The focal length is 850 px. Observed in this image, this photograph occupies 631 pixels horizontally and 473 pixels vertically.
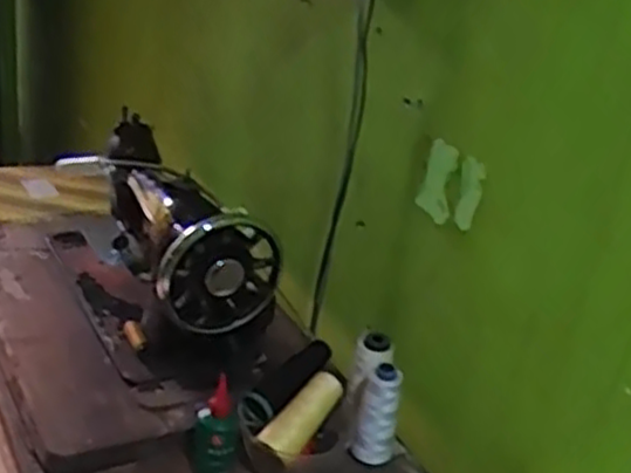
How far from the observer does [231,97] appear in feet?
4.321

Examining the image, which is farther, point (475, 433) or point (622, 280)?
point (475, 433)

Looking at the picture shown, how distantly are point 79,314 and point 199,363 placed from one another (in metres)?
0.178

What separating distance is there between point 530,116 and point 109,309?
0.574m

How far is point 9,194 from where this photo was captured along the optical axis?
4.401 feet

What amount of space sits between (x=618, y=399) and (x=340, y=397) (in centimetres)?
29.5

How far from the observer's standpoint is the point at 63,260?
1.178m

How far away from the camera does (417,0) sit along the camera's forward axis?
918mm

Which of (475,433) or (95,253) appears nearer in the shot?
(475,433)

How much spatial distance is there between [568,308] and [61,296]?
635 mm

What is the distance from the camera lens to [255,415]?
2.881 feet

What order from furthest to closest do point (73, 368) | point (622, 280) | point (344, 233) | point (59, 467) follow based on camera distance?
point (344, 233)
point (73, 368)
point (59, 467)
point (622, 280)

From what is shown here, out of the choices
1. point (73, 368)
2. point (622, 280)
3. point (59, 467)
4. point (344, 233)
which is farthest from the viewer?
point (344, 233)

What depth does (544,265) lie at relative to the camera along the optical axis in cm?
81.8

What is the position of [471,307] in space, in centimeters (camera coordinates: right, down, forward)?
(16.5, 7.5, 90.6)

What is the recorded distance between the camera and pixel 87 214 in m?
1.302

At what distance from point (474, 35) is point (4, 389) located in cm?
65.0

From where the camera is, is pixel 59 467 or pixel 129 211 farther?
pixel 129 211

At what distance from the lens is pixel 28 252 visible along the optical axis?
1189 mm

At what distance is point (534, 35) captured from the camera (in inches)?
30.54

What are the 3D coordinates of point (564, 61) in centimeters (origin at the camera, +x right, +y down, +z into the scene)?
(21.8, -15.3, 74.8)

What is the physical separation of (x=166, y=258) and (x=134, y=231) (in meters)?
0.359

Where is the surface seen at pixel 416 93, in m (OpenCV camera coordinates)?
(0.112, -0.160, 0.950)
